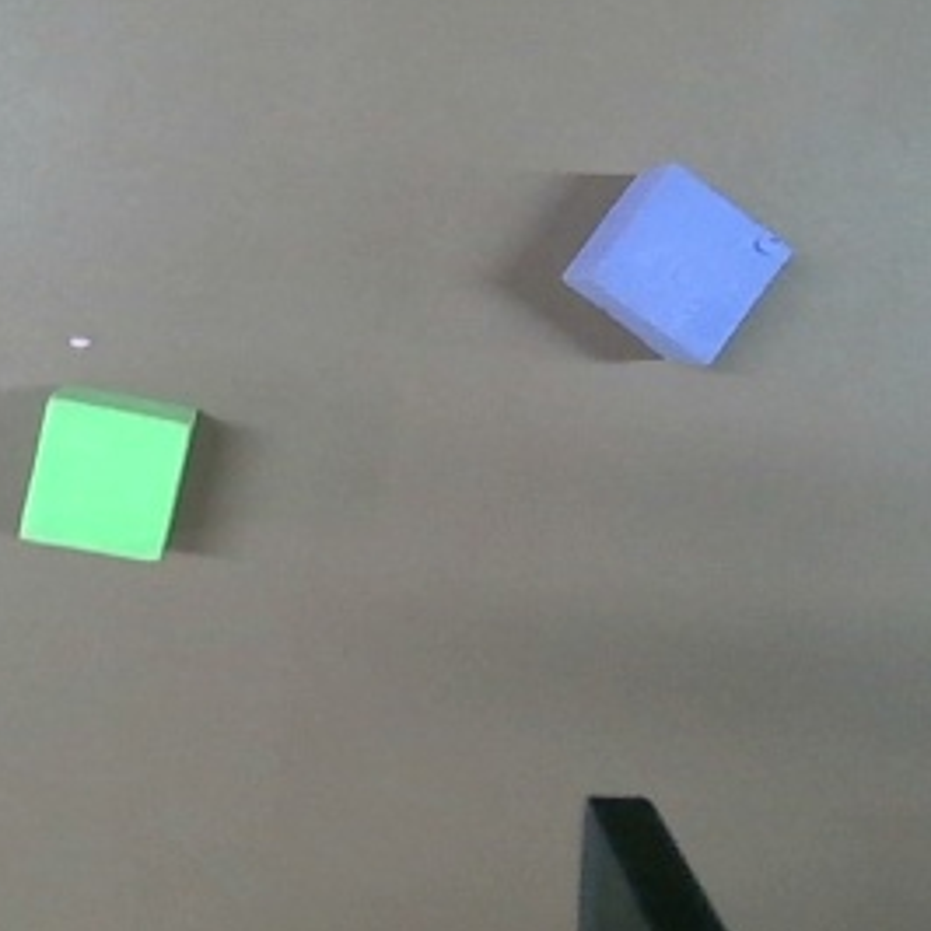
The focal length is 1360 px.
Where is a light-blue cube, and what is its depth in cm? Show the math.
Pixel: (673, 264)
Endpoints: (611, 215), (746, 315)
Apparent size = sqrt((746 - 611)^2 + (315 - 215)^2) = 168 px
Real size ≈ 6.9 cm
Depth = focal length * real size / apparent size = 1360 * 6.9 / 168 = 55.9 cm
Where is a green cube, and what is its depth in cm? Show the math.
Pixel: (113, 449)
Endpoints: (91, 550), (124, 396)
Apparent size = sqrt((124 - 91)^2 + (550 - 396)^2) = 157 px
Real size ≈ 6.5 cm
Depth = focal length * real size / apparent size = 1360 * 6.5 / 157 = 56.3 cm
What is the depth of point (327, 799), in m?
0.63
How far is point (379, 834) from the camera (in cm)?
63.0
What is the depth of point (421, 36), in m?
0.61
